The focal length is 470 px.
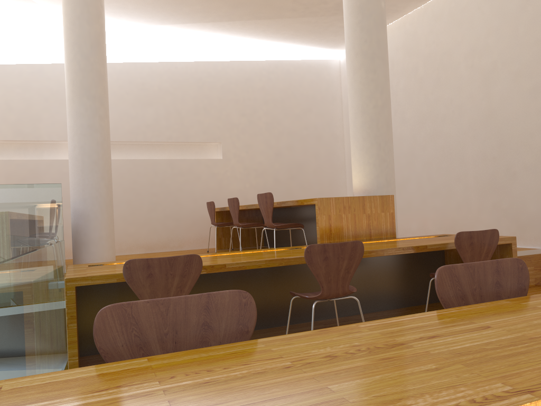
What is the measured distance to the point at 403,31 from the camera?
6.62m

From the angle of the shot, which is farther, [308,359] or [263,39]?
[263,39]

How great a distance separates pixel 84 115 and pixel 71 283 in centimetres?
290

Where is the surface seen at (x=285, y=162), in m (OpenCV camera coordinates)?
(0.24, -0.68, 7.76)

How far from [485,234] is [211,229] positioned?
4732 millimetres

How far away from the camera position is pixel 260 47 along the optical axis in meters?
7.76

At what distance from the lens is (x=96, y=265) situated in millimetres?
3030

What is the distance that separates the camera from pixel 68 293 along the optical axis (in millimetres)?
2400

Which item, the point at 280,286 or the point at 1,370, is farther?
the point at 280,286

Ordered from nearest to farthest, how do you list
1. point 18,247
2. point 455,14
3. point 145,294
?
point 145,294, point 18,247, point 455,14

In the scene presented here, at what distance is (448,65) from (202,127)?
3.60 meters

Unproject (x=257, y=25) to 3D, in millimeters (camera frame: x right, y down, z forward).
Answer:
(-186, -2559, 6743)

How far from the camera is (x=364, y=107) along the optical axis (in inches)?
182

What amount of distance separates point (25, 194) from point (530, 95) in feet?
15.5

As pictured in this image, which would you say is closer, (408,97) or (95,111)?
(95,111)

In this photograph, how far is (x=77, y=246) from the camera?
4.83m

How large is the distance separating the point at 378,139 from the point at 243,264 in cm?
242

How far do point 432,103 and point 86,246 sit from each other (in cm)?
458

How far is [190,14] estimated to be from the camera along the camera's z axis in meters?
6.29

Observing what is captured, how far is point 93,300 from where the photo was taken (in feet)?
10.2

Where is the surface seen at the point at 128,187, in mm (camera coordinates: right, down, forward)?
(-2059, -226, 6801)

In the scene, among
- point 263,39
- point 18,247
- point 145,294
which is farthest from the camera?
point 263,39

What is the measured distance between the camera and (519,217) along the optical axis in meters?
5.00
